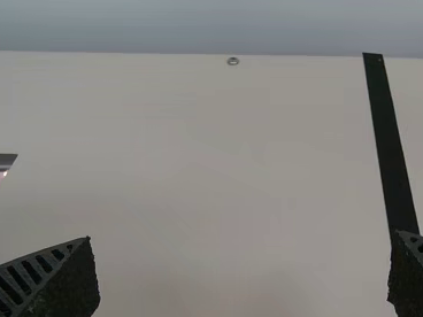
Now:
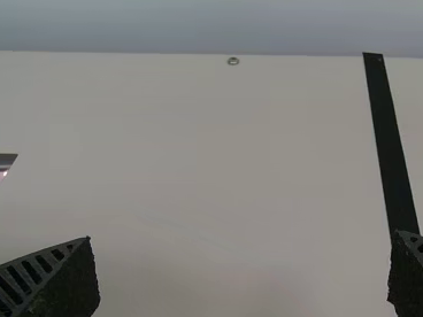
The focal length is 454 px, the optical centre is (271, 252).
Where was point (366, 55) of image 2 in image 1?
[365, 55]
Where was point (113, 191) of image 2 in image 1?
[113, 191]
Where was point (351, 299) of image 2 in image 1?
[351, 300]
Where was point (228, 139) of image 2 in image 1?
[228, 140]
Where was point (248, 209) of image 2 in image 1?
[248, 210]
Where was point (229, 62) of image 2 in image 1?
[228, 62]
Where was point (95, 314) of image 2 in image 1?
[95, 314]
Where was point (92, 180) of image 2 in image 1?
[92, 181]
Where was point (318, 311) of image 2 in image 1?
[318, 312]
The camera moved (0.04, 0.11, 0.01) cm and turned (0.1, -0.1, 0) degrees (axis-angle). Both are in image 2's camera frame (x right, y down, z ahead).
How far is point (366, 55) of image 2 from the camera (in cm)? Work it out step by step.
In image 1: (365, 55)
Lens distortion: small
With the camera's turn undone = (365, 55) rotated by (-0.1, 0.1, 0) degrees = (366, 56)
Shift in y = 56 - 55 = 1 px, too small to triangulate
Estimated depth ≈ 53.4 cm
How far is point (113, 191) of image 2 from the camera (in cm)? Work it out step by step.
In image 1: (113, 191)
Lens distortion: small
With the camera's turn undone = (113, 191) rotated by (-0.1, 0.1, 0) degrees = (114, 192)
Shift in x = 114 - 113 = 1 px, too small to triangulate
Estimated depth ≈ 39.8 cm
